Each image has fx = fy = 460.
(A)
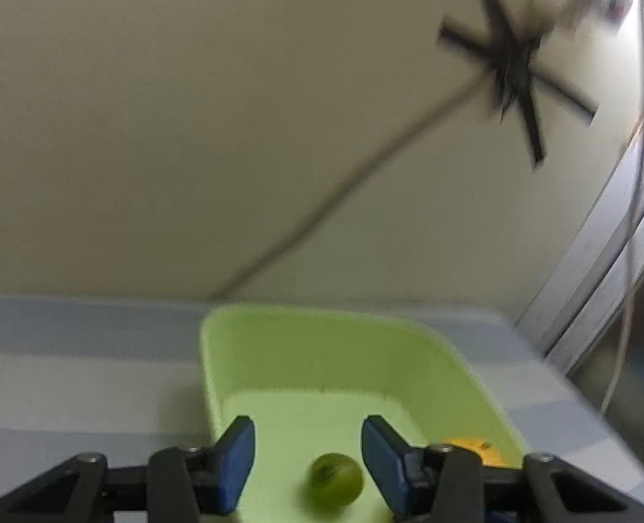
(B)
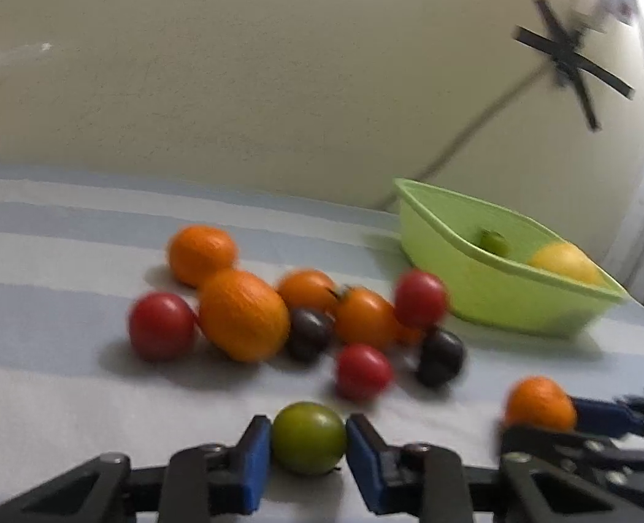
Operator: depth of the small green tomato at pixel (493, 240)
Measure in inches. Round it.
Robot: ~17 in
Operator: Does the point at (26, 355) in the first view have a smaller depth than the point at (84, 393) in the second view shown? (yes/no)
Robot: no
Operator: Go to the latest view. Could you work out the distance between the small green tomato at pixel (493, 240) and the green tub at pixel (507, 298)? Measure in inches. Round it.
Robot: ~6 in
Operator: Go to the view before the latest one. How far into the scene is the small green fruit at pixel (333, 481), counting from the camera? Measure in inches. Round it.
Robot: ~8 in
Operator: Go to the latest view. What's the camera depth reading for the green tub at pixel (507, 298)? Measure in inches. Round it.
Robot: ~11 in
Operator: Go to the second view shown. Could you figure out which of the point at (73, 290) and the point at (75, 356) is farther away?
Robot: the point at (73, 290)
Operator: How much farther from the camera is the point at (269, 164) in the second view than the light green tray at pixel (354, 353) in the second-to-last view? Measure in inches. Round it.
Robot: 7 in
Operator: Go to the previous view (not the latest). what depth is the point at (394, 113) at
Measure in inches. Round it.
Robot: ~13 in
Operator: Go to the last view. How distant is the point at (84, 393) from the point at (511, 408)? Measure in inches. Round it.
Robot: ~8 in
